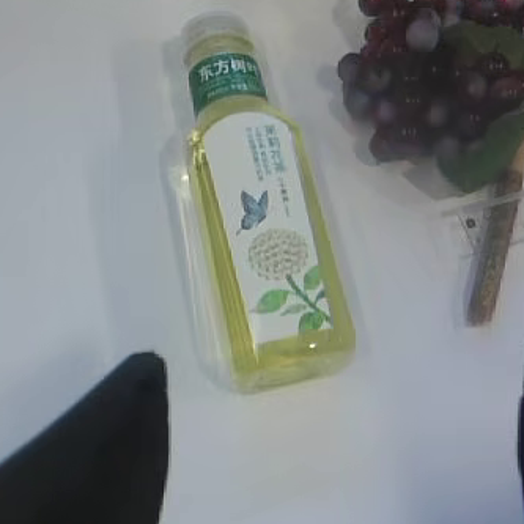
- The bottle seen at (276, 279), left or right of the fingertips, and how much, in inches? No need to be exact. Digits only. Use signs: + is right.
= -1
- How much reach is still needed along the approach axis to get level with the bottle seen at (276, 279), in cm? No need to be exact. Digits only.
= 22
